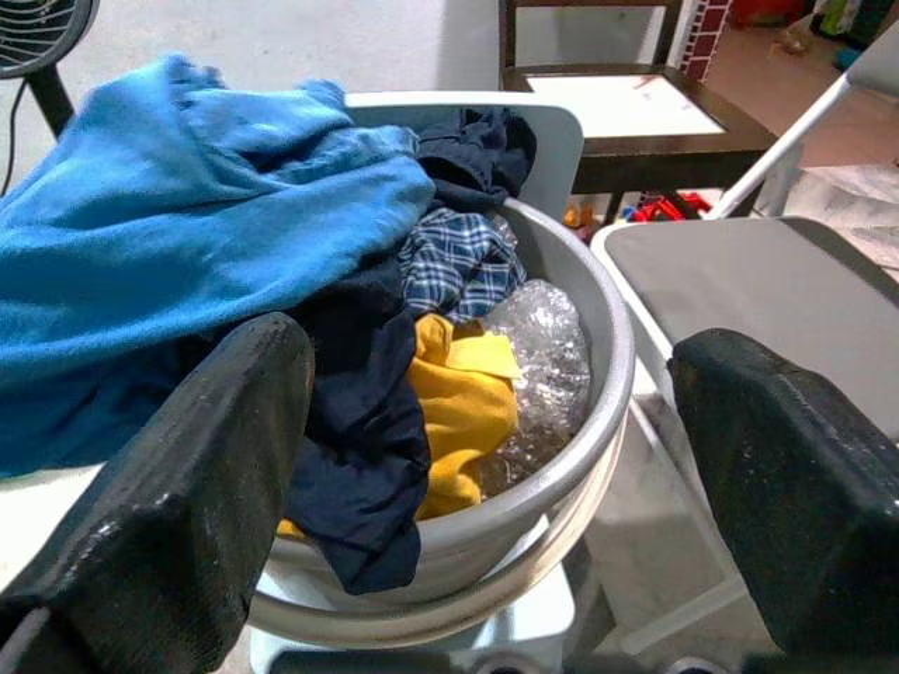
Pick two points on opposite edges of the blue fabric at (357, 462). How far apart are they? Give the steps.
Actual size ~ 14.6 cm
Opposite edges: (355, 593), (362, 269)
Size in the image = sqrt((362 - 355)**2 + (593 - 269)**2) = 324 px
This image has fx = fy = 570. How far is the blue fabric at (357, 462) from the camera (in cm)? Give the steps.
Distance from the camera = focal length * actual size / size in the image = 570 * 14.6 / 324 = 25.7 cm
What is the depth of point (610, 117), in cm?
100.7
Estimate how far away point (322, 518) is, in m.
0.248
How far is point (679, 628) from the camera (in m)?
0.788
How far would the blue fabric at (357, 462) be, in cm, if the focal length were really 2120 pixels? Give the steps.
Distance from the camera = focal length * actual size / size in the image = 2120 * 14.6 / 324 = 95.5 cm
